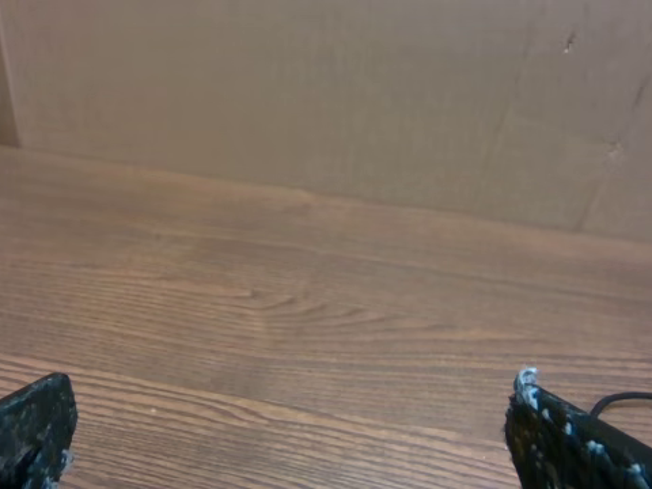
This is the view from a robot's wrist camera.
Prompt: Any idea how far the spot at (220, 203) is from the spot at (595, 197) in cm? No need to be exact. Don't use digits.
Response: Forty-nine centimetres.

Prompt: Any idea how far the spot at (607, 459) is from the spot at (135, 196) in cm? No need to be exact. Don't use digits.
Response: Fifty-six centimetres.

Prompt: Any idea how far the spot at (207, 432) is from the spot at (166, 262) in cm? No need to be exact. Don't use digits.
Response: Twenty centimetres.

Prompt: Which is closer to where the photo was taken from, the spot at (166, 262) or the spot at (595, 197)?
Response: The spot at (166, 262).

Prompt: delta depth the spot at (463, 48) vs the spot at (607, 459) in cm? No need to be exact. Don't use digits.
Response: Forty-six centimetres.

Prompt: How much extra distance from the camera does the spot at (135, 196) have compared with the spot at (207, 432) in cm? No need to be exact. Don't use digits.
Response: Twenty-seven centimetres.

Prompt: Estimate the camera's range to the spot at (220, 203). (Unit: cm) No need to be exact. Don't use digits.
Response: Fifty-six centimetres.

